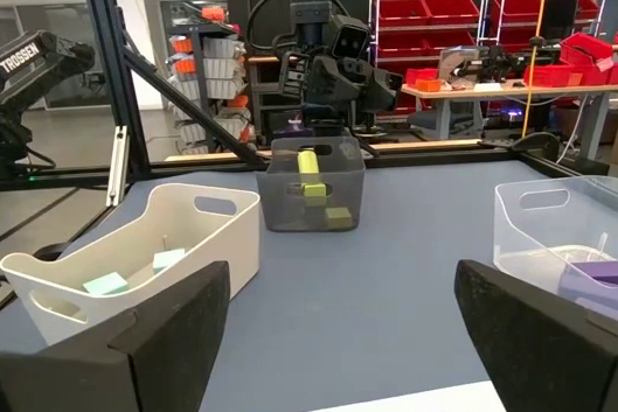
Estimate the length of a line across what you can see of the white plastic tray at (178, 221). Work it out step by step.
Actual size ≈ 19.4 cm
Edge pixels: (14, 288), (258, 225)
Size in pixels = √((258 − 14)² + (288 − 225)²) = 252 px
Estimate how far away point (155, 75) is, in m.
0.615
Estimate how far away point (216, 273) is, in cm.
9.4
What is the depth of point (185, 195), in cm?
42.2
